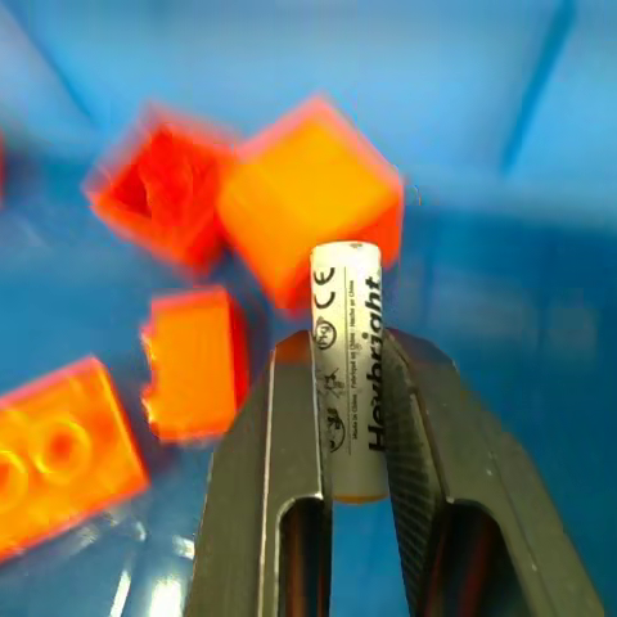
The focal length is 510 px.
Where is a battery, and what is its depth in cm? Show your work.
Position in the image: (348, 365)
Endpoints: (345, 242), (352, 501)
Apparent size = sqrt((352 - 345)^2 + (501 - 242)^2) = 259 px
Real size ≈ 4.8 cm
Distance from the camera = focal length * real size / apparent size = 510 * 4.8 / 259 = 9.5 cm
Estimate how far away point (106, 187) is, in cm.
13.9
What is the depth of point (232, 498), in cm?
6.1
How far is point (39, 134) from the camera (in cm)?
16.8
